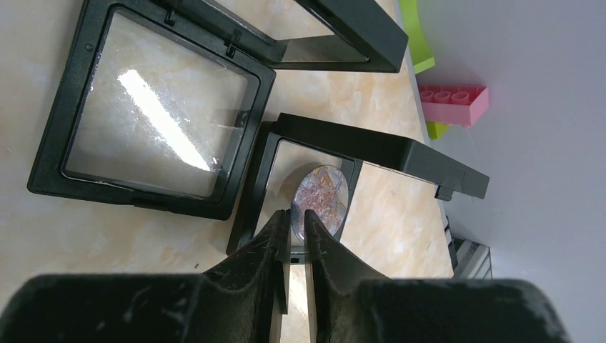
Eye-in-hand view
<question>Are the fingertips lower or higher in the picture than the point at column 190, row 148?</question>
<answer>lower</answer>
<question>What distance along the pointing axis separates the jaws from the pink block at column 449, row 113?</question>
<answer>about 13 centimetres</answer>
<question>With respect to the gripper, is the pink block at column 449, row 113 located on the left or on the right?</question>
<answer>right</answer>
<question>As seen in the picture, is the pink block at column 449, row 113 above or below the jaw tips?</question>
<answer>above</answer>
